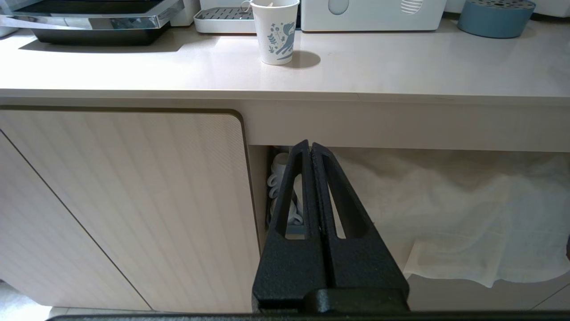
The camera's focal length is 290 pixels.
### Which is nearer in depth, the spot at (498, 224) or the spot at (439, 128)?
spot at (439, 128)

### Could you work out the distance between the spot at (340, 153) and the spot at (402, 157) in millimetres? A rough figure will do. Digits only.
148

### So is the spot at (340, 153) further from the camera than 300 millimetres, would you say? Answer yes or no.
Yes.

